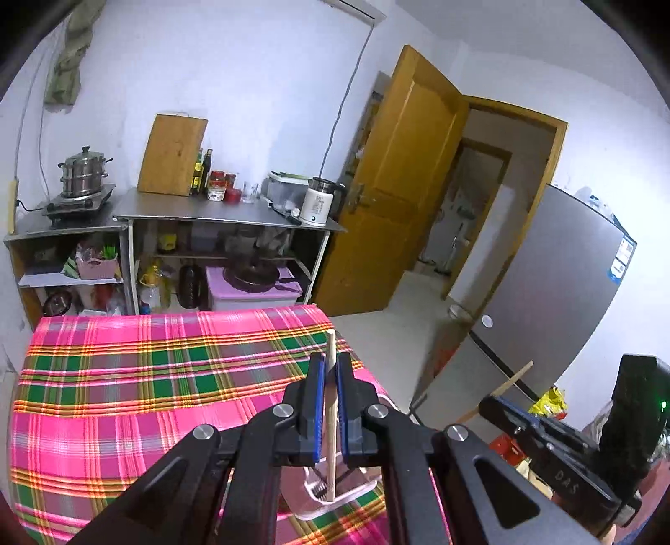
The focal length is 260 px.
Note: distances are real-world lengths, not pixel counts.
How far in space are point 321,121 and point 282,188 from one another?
0.564 meters

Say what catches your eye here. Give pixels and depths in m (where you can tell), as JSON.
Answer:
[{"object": "chopstick", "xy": [331, 419], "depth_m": 0.111}, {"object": "caddy", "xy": [335, 499]}]

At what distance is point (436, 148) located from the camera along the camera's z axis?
4.934ft

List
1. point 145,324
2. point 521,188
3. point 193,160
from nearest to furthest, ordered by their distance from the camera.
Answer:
point 145,324, point 193,160, point 521,188

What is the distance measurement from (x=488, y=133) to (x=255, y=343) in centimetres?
332.1

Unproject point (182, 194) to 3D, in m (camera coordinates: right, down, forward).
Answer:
(-0.816, -0.536, 1.157)

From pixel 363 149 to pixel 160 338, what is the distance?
1.335 meters

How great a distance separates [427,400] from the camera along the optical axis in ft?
4.182

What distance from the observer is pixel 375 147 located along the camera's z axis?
1289 millimetres

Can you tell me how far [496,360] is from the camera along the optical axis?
95.5 cm

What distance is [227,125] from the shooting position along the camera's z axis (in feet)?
3.729

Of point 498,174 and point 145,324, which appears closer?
point 145,324

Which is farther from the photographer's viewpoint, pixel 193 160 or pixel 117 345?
pixel 193 160

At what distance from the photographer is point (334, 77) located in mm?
1220

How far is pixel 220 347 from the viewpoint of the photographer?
480 millimetres

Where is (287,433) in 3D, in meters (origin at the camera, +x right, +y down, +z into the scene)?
(-0.014, 0.044, 0.072)

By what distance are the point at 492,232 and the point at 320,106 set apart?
7.312ft

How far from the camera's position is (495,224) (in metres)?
2.378
